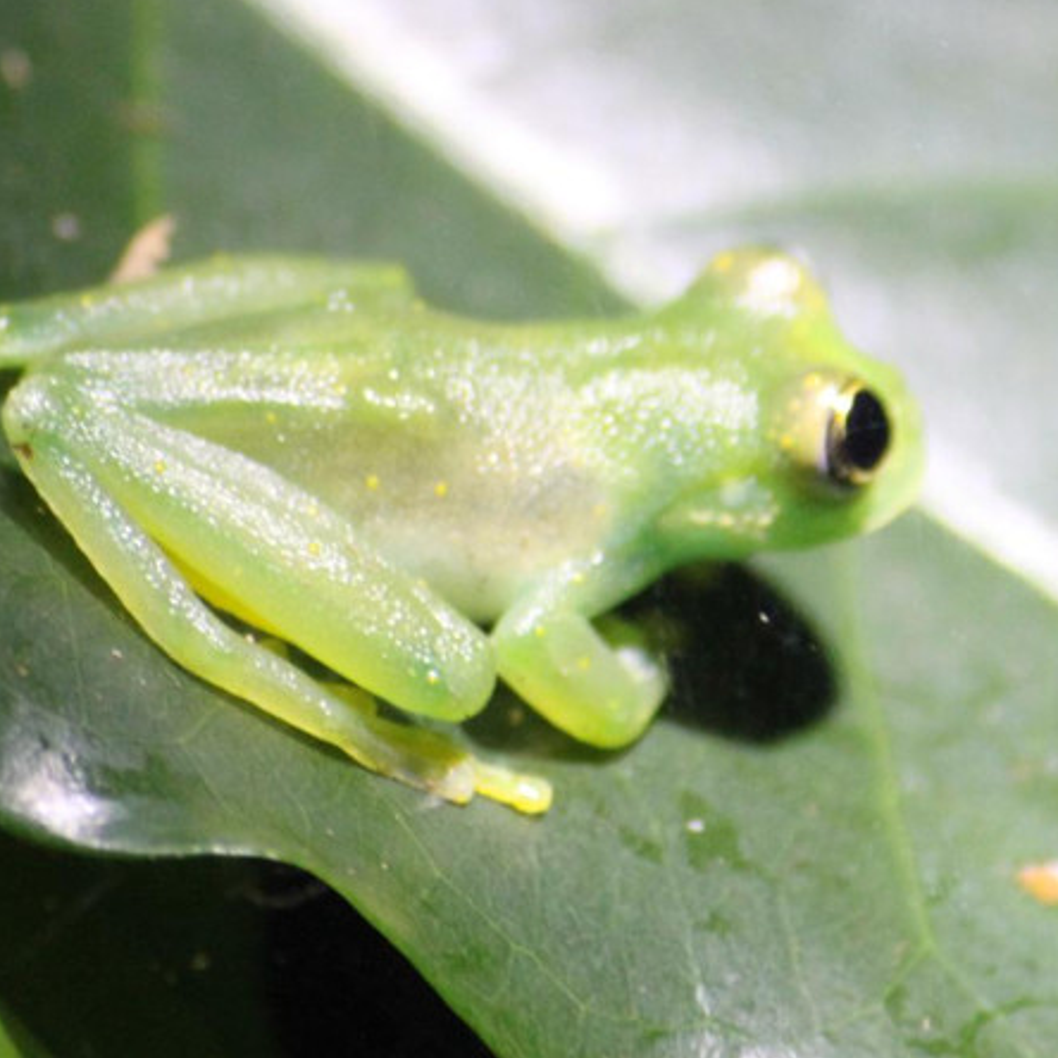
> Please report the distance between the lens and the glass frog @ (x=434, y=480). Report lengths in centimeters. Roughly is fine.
9
